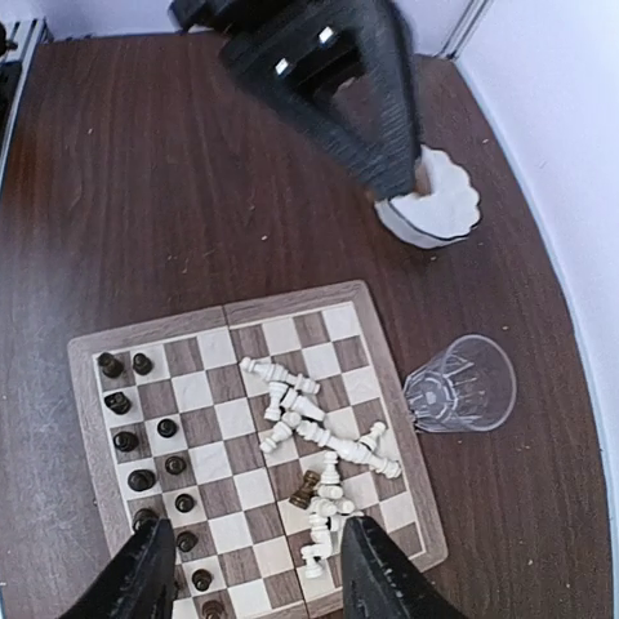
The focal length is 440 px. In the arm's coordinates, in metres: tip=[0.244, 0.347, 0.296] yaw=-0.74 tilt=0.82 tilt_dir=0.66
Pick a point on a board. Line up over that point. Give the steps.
Board: at (324, 334)
Spot straight below the gripper: (201, 496)
Offset right in the picture: about 0.110 m
Offset up in the picture: about 0.142 m
Picture right, in the arm's axes = (cos(yaw), sin(yaw)) = (cos(-0.74), sin(-0.74)) = (0.738, -0.674)
Picture up, in the arm's axes = (-sin(yaw), cos(yaw)) = (0.674, 0.738)
Move = offset right * picture right + offset up * picture up = 0.110 * (0.738, -0.674) + 0.142 * (0.674, 0.738) = (0.177, 0.031) m
New position = tip + move = (0.244, 0.347) + (0.177, 0.031) = (0.421, 0.378) m
Length of the move = sqrt(0.177^2 + 0.031^2) = 0.180 m
Lined up already (within 0.02 m)? 0.180 >= 0.02, so no
